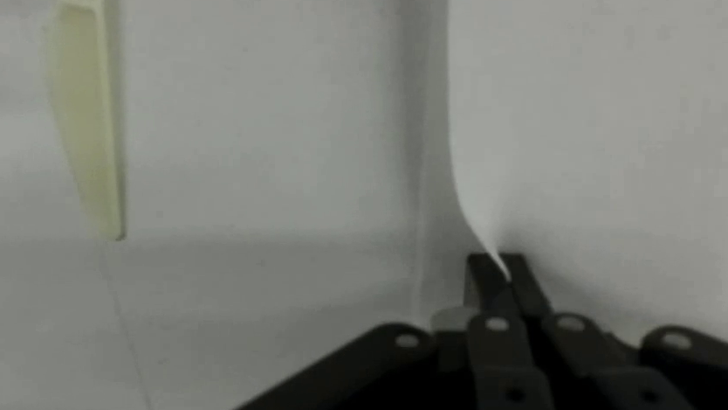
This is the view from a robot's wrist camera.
Say the depth of the yellow knife at pixel [89, 109]. Tell me briefly.

Around 17.8 cm.

From where the camera sits, does the paper towel at pixel [643, 109] lie nearer than the spot at pixel [404, 337]? (yes/no)

no

How far back from the lens is the spot at pixel [165, 297]? Tell me briefly.

20.2 cm, roughly.

The spot at pixel [652, 87] or the spot at pixel [73, 321]: which one is nearer the camera? Tell me briefly.

The nearer one is the spot at pixel [652, 87].

Find the distance between the paper towel at pixel [643, 109] and the spot at pixel [722, 42]. Tell me briefly.

Best guess: 2.0 cm.

Let me know the depth of the spot at pixel [722, 42]. Tell me briefly.

That's 13.7 cm.

If I drew a straight line from the spot at pixel [715, 1] to the yellow knife at pixel [89, 109], how long would it be? Tell me briefly.

Approximately 15.5 cm.

Work out how far the spot at pixel [165, 297] is from the spot at pixel [404, 337]. Tell me briefly.

Roughly 10.9 cm.

